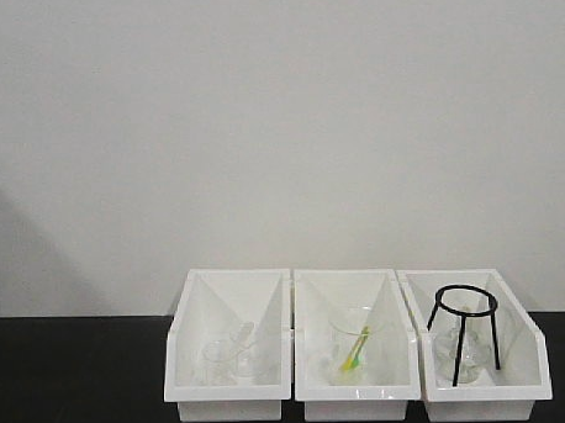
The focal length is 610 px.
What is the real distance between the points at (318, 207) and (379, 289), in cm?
15.8
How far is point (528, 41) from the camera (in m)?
0.86
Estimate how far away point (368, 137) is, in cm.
90.4
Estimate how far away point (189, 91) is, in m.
0.87
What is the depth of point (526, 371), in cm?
79.0
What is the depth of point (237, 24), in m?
0.84
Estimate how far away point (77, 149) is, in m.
0.91
